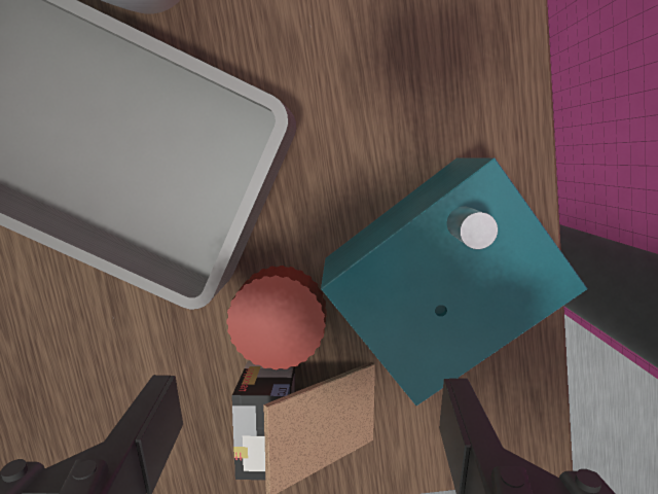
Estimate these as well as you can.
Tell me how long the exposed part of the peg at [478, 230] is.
roughly 0.024 meters
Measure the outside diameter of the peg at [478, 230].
roughly 0.015 meters
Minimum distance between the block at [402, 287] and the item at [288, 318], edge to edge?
roughly 0.014 meters
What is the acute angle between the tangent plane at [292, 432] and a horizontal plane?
roughly 42 degrees
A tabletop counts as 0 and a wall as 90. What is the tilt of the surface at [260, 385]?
roughly 90 degrees
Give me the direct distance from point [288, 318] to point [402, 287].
roughly 0.080 meters
